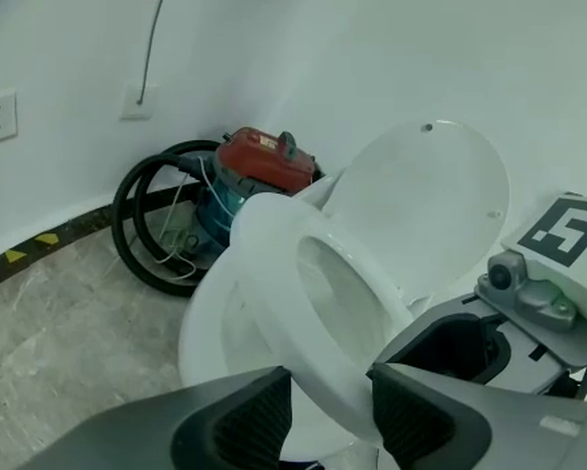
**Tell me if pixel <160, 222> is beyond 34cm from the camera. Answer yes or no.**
Yes.

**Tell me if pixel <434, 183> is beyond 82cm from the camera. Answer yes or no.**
No.

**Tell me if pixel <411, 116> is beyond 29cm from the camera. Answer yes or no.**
Yes.

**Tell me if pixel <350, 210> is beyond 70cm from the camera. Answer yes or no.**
No.

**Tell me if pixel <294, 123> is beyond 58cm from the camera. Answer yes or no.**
Yes.

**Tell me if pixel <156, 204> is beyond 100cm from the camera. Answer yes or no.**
No.

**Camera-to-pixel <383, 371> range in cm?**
Approximately 7.0cm.

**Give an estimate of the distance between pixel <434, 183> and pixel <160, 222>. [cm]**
Approximately 86.5cm.

